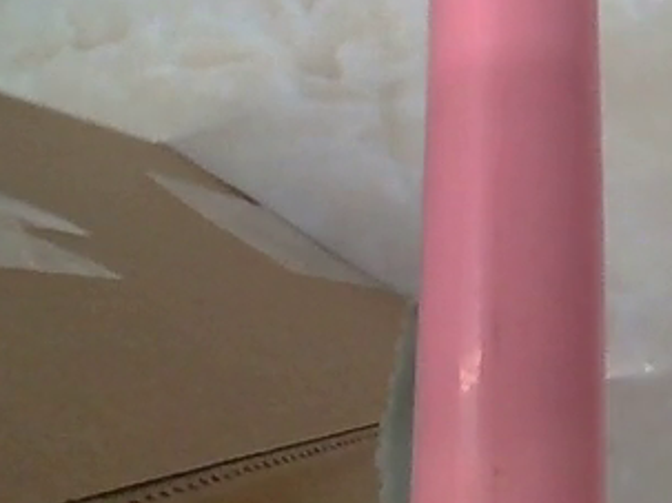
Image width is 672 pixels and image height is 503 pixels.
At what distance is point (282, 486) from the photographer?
9.2 cm

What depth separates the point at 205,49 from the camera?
254 millimetres

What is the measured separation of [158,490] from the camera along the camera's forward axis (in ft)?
0.25

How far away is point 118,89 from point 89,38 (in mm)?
19

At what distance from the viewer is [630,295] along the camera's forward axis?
0.20 meters

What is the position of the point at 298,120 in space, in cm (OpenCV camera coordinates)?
(-0.9, -3.5, 24.0)

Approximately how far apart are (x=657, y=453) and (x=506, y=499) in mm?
157

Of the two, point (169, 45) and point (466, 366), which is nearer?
point (466, 366)

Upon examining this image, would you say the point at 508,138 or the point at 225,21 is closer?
the point at 508,138

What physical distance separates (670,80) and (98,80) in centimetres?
16.3

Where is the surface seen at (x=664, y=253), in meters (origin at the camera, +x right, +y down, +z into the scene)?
(0.078, 0.001, 0.198)

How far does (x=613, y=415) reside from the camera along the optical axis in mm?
200

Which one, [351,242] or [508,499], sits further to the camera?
[351,242]

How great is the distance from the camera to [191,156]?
0.827ft

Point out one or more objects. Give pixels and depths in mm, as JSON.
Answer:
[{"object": "pink stick", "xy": [511, 156], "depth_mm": 60}]

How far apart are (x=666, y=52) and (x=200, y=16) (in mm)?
130

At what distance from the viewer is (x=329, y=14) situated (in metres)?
0.24

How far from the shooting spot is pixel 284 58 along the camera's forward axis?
0.24 m
